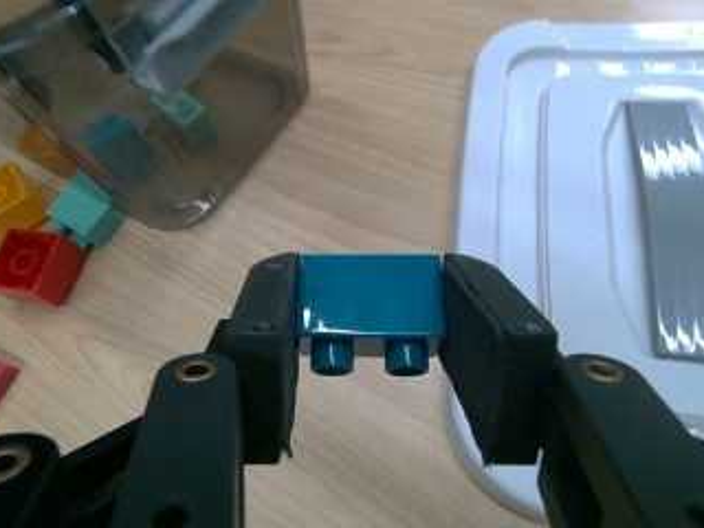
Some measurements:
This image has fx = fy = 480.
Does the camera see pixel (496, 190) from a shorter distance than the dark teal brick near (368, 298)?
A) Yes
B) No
B
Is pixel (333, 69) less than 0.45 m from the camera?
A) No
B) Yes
B
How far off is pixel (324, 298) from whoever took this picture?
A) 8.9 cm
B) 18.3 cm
A
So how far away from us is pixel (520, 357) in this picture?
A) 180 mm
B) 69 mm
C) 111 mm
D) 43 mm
B
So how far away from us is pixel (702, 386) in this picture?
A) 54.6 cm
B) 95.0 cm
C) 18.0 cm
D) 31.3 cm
C
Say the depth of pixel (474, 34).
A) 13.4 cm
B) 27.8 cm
B
